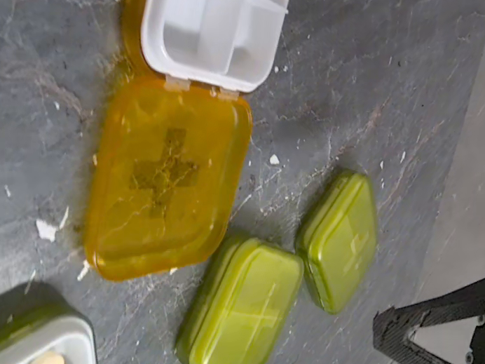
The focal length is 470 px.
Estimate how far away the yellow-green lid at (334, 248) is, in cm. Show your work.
Real size ≈ 7.6 cm
Edges: (311, 288), (371, 186)
Size in pixels = √((371 − 311)² + (288 − 186)²) = 118 px
Depth = focal length × real size ÷ size in pixels = 470 × 7.6 ÷ 118 = 30.3 cm
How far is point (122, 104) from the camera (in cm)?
15.4
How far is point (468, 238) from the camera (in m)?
0.67
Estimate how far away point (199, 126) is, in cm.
18.3
